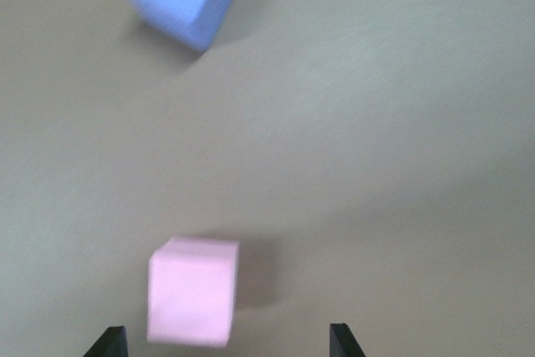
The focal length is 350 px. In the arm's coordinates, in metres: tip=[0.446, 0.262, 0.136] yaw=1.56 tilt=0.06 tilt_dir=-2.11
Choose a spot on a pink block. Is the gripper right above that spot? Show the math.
Pink block: at (192, 275)
Spot straight below the gripper: (247, 257)
Offset right in the picture ≈ -0.036 m
Offset up in the picture ≈ 0.003 m
Picture right, in the arm's axes = (cos(yaw), sin(yaw)) = (cos(1.56), sin(1.56)) = (0.011, 1.000)
Picture up, in the arm's axes = (-sin(yaw), cos(yaw)) = (-1.000, 0.011)
Move = offset right × picture right + offset up × picture up = -0.036 × (0.011, 1.000) + 0.003 × (-1.000, 0.011) = (-0.003, -0.036) m
Target = tip + move = (0.446, 0.262) + (-0.003, -0.036) = (0.443, 0.226) m
Distance to move = √((-0.003)² + (-0.036)²) = 0.036 m
Lined up (within 0.02 m)? 0.036 ≥ 0.02, so no
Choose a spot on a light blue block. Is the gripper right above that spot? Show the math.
Light blue block: at (188, 14)
Spot straight below the gripper: (247, 257)
Offset right in the picture ≈ -0.034 m
Offset up in the picture ≈ 0.181 m
Picture right, in the arm's axes = (cos(yaw), sin(yaw)) = (cos(1.56), sin(1.56)) = (0.011, 1.000)
Picture up, in the arm's axes = (-sin(yaw), cos(yaw)) = (-1.000, 0.011)
Move = offset right × picture right + offset up × picture up = -0.034 × (0.011, 1.000) + 0.181 × (-1.000, 0.011) = (-0.181, -0.032) m
Target = tip + move = (0.446, 0.262) + (-0.181, -0.032) = (0.265, 0.230) m
Distance to move = √((-0.181)² + (-0.032)²) = 0.184 m
Lined up (within 0.02 m)? 0.184 ≥ 0.02, so no
